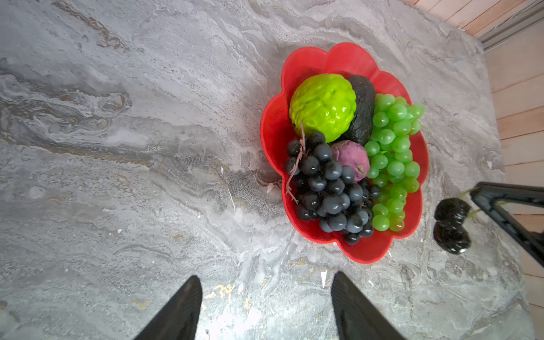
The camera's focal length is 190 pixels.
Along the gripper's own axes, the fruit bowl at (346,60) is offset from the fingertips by 0.11 metres to the right, 0.10 metres up and 0.23 metres forward.
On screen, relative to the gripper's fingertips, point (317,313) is lower.
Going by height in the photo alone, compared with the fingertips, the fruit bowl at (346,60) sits higher.
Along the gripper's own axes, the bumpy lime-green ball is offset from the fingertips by 0.06 metres to the right, 0.06 metres up and 0.15 metres forward.
